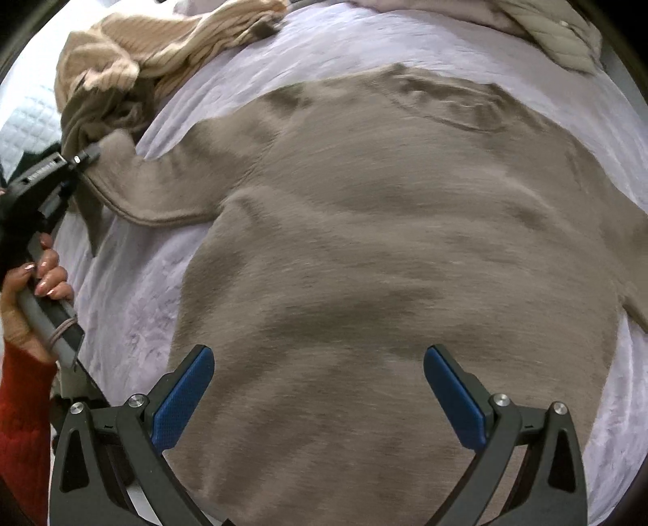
Question: Is point <410, 303> set back farther from the camera than point <241, 140>?
Answer: no

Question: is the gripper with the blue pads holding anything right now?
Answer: no, its jaws are open and there's nothing gripped between them.

Question: distance camera the lilac quilted bed cover at pixel <130, 308>
I need it in cm.
Answer: 20.0 cm

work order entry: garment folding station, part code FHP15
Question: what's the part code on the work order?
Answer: the part code is FHP15.

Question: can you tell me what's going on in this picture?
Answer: a brown long-sleeved top is spread out on a pale lilac cover, with an open blue-padded gripper in front, a hand holding another black device at the left, and more clothes bunched up at the top left.

Question: what is distance of point <451, 343> to the camera
I need it in cm.
Answer: 12.8 cm

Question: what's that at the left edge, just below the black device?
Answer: a hand with a red sleeve

Question: Which of the taupe fleece sweater at pixel <405, 251> or point <313, 98> is the shorter distance from the camera?
Answer: the taupe fleece sweater at pixel <405, 251>

